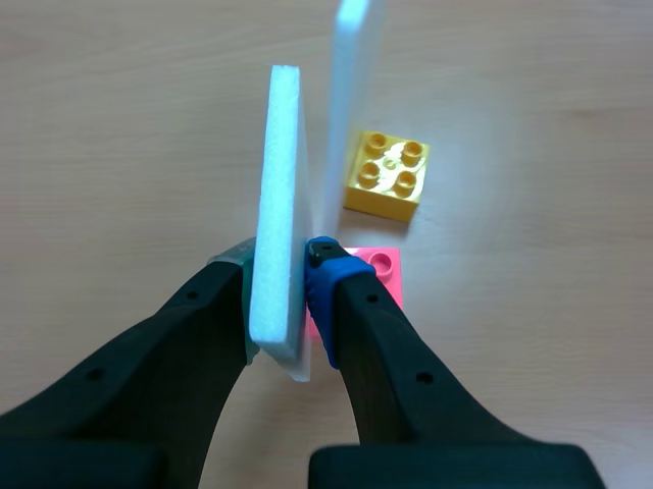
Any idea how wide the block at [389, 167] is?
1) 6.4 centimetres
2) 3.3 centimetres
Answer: 2
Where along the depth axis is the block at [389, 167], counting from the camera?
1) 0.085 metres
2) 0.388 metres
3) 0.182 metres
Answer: 3
